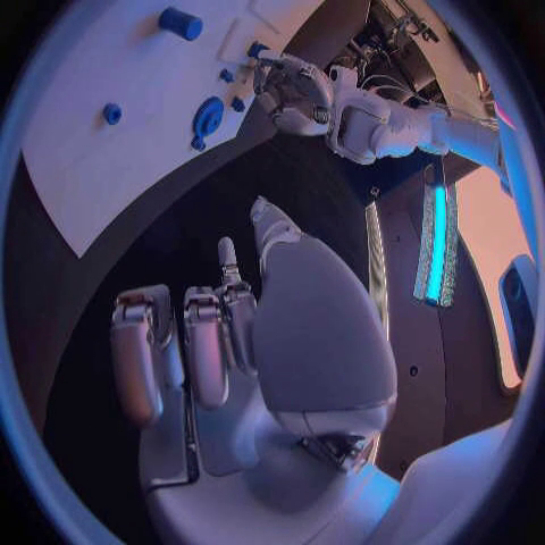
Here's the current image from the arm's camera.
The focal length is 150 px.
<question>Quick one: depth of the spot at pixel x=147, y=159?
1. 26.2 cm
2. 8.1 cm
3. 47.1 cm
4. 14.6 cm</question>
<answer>4</answer>
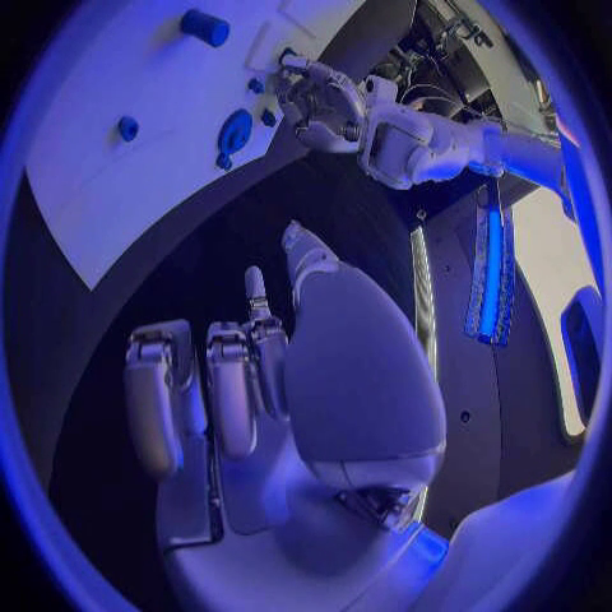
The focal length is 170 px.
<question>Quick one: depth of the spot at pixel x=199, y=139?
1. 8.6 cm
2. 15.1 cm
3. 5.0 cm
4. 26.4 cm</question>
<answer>2</answer>
